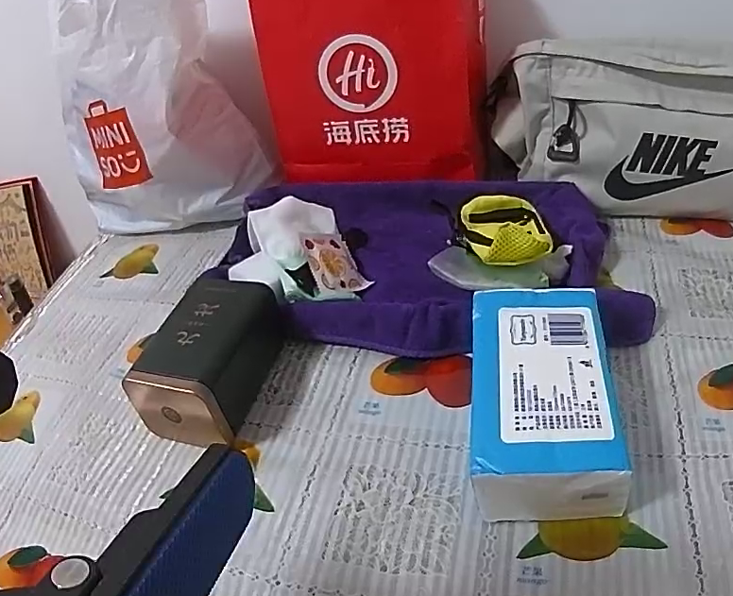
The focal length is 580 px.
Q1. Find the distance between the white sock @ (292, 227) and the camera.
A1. 52.5 cm

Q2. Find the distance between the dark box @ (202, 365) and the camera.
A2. 39.3 cm

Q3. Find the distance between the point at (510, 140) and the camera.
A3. 59.1 cm

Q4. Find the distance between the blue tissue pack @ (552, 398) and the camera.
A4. 32.3 cm

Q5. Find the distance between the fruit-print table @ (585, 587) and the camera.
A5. 27.9 cm

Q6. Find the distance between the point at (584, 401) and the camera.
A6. 31.6 cm

